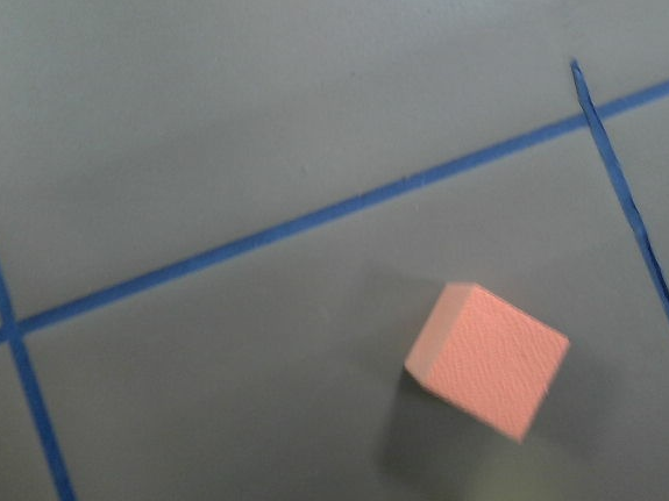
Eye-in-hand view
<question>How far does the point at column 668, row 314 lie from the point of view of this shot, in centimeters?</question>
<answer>roughly 35.0 centimeters</answer>
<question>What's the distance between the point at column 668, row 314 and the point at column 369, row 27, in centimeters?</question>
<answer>roughly 27.4 centimeters</answer>
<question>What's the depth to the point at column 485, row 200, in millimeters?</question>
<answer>roughly 353 millimeters</answer>
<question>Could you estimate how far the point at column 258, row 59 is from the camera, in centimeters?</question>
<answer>roughly 35.7 centimeters</answer>
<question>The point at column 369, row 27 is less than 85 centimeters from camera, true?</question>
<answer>yes</answer>
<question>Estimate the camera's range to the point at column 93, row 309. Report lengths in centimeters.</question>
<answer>roughly 34.2 centimeters</answer>
